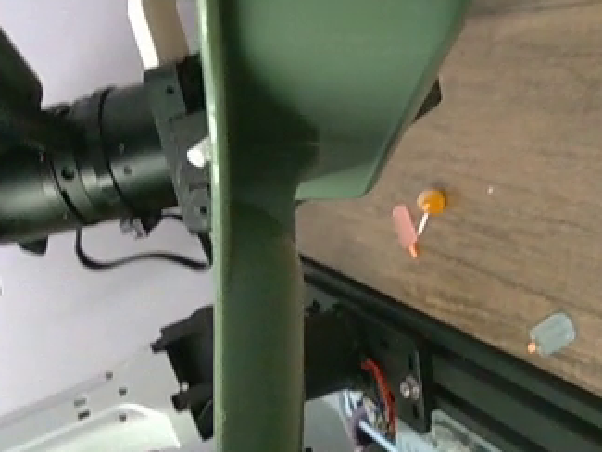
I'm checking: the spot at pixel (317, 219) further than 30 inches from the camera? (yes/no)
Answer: no
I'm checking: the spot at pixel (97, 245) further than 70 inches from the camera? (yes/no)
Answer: no
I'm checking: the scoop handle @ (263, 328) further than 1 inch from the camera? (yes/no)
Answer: yes
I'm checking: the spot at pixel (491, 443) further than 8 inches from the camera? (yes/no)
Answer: yes
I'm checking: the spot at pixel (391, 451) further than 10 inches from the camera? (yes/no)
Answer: yes
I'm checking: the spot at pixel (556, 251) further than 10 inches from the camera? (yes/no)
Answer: yes
